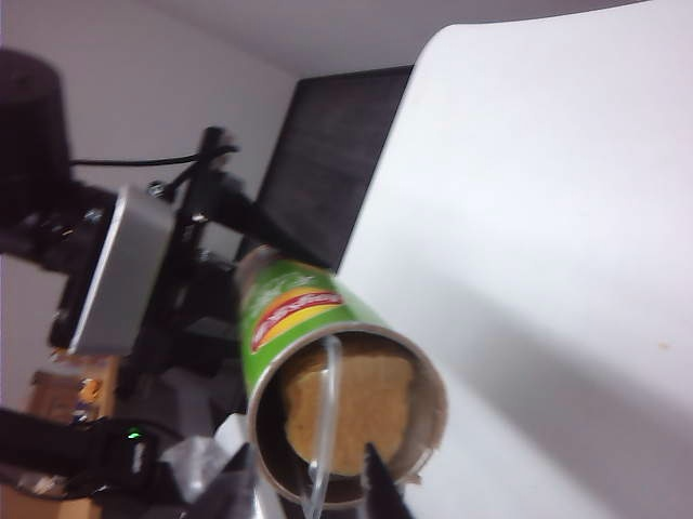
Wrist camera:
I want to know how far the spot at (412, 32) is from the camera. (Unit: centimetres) 163.8 centimetres.
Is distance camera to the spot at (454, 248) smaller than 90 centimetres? Yes.
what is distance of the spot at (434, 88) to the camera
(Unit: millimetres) 565 millimetres.
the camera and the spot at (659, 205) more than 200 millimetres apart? Yes.
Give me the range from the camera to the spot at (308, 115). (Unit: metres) 3.234 metres.
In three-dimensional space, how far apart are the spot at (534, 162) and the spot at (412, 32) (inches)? 55.8 inches.
